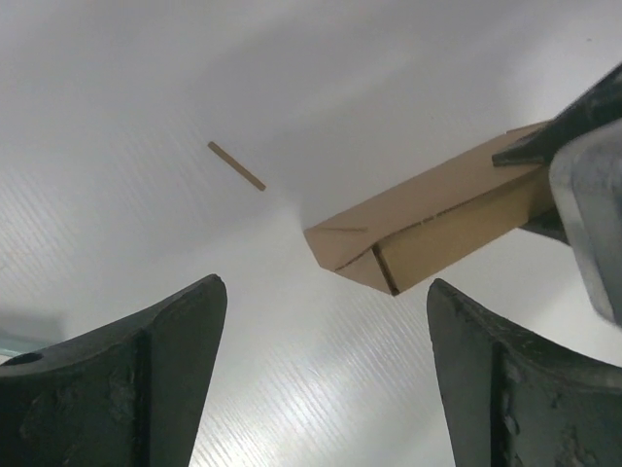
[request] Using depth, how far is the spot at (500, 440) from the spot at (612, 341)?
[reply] Approximately 0.387 m.
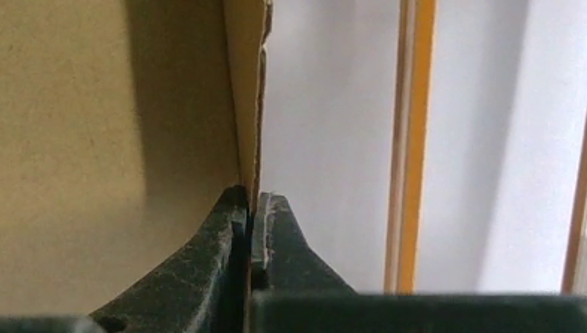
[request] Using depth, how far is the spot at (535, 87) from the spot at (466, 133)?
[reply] Approximately 0.063 m.
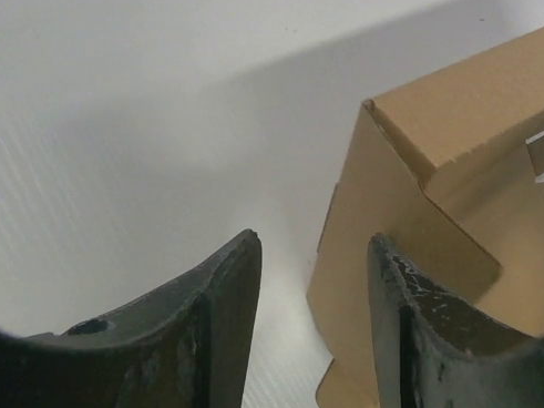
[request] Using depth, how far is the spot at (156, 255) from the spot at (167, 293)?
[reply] Approximately 0.121 m.
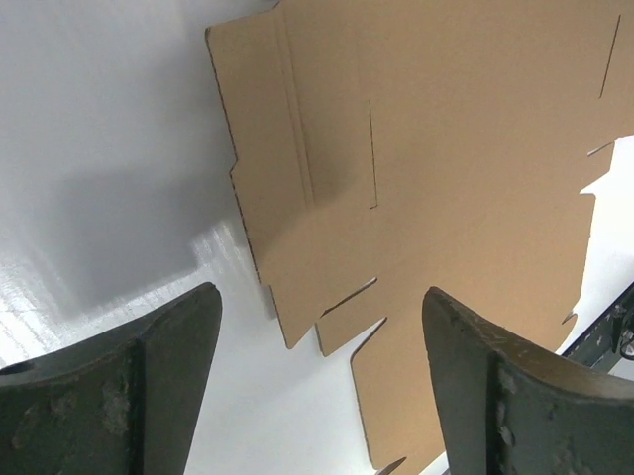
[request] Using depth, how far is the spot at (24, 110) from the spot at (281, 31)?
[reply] Approximately 0.079 m.
